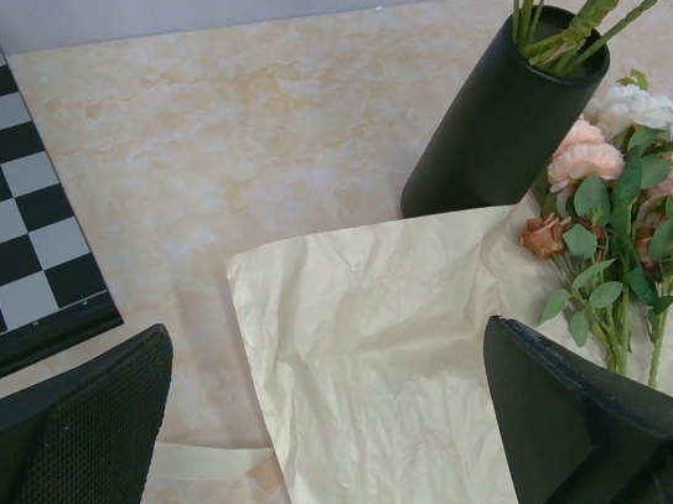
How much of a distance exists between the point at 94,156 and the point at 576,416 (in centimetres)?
49.7

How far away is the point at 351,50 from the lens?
61.4 cm

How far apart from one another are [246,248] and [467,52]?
37.3 centimetres

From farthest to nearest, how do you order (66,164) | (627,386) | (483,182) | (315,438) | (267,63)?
1. (267,63)
2. (66,164)
3. (483,182)
4. (315,438)
5. (627,386)

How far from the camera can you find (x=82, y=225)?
462 millimetres

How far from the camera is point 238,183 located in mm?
507

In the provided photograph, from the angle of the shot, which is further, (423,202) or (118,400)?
(423,202)

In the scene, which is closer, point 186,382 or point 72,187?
point 186,382

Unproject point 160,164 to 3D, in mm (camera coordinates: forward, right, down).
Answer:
(503, -166, -82)

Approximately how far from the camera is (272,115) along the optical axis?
551 millimetres

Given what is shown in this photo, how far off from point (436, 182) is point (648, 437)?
0.379 metres

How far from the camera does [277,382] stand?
36.7 cm

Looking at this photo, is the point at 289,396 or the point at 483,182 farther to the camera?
the point at 483,182

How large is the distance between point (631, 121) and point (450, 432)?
1.162ft

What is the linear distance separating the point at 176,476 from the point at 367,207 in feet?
0.936

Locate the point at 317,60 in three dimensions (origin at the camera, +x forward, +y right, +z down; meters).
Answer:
(0.599, -0.021, -0.213)

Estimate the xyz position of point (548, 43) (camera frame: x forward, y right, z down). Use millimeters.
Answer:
(335, 132, -130)

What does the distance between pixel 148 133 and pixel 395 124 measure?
252 mm

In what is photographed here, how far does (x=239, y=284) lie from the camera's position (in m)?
0.371

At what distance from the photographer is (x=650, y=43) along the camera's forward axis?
2.322ft

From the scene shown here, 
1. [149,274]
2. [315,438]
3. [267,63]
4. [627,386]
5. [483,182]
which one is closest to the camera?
[627,386]

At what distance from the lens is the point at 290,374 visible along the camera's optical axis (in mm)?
373

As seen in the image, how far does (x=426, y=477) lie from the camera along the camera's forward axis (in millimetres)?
394
